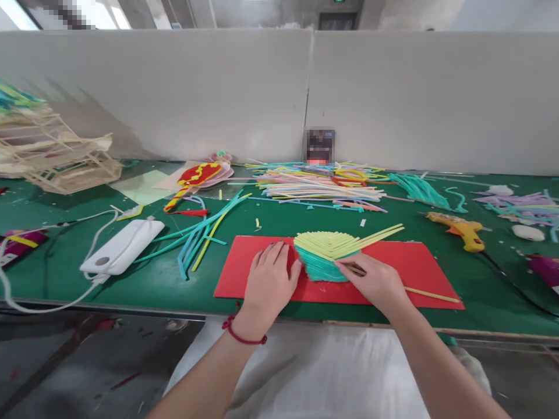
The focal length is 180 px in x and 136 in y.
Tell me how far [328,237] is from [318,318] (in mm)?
181

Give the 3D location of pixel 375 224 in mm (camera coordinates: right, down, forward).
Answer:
(228, 46, 415)

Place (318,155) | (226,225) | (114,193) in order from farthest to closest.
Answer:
(318,155) > (114,193) > (226,225)

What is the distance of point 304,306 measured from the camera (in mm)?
283

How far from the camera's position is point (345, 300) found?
28.1cm

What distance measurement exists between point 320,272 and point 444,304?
19.9cm

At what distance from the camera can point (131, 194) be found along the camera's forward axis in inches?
21.35

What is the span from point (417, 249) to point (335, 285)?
0.671ft

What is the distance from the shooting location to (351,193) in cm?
46.9

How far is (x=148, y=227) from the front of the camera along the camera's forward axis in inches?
15.62

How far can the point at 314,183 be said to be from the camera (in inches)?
19.76

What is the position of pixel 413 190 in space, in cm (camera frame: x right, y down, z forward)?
(39.1, -7.4, 50.7)

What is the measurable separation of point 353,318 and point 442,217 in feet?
1.178

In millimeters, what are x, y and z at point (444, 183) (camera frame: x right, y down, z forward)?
(528, -111, 552)

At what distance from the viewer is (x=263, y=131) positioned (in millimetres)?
546

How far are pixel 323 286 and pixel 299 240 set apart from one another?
0.114 meters

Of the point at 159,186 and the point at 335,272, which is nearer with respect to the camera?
the point at 335,272

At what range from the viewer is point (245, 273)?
12.38 inches

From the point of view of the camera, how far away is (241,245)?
0.367 metres

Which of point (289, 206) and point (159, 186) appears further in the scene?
point (159, 186)

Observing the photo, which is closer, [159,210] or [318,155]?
[159,210]

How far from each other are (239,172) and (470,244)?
2.183 ft

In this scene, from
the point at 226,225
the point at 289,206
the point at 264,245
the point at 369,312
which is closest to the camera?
the point at 369,312
